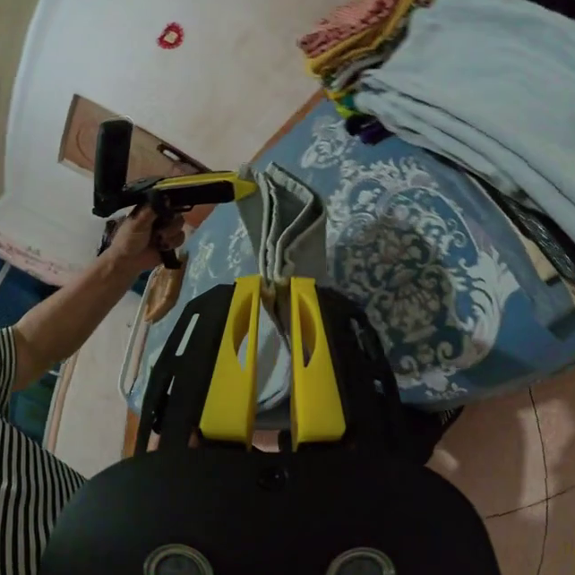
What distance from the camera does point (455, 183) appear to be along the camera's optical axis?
0.972 feet

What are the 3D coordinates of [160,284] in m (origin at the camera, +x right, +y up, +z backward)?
(-0.788, 0.021, -1.444)

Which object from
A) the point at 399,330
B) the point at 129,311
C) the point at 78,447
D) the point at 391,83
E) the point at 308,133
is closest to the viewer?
the point at 391,83

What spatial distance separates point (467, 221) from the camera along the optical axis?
33.7 centimetres

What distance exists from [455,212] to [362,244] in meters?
0.189

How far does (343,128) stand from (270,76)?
2279 millimetres

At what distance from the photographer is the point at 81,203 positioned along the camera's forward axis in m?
2.842

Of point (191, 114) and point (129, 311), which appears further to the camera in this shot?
point (129, 311)

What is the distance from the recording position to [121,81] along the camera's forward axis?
1.812 metres

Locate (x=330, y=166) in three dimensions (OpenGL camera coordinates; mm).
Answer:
(129, 357, -692)

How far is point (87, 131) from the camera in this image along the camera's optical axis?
2132 millimetres

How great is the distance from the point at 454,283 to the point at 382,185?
0.933 feet

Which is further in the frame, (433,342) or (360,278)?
(360,278)

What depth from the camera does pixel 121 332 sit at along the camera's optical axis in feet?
10.923

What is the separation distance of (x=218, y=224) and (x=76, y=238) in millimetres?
3760

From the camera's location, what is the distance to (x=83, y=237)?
3.264m

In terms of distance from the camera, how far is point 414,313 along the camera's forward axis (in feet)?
1.164

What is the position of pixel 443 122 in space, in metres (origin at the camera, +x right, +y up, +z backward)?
(0.158, 0.163, -0.193)

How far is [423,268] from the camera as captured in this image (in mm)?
372

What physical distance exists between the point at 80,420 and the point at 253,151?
4.254m

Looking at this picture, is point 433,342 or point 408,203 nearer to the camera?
point 433,342

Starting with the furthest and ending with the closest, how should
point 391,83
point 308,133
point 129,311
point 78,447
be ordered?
point 129,311 → point 78,447 → point 308,133 → point 391,83

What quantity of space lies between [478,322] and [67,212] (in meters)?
4.646
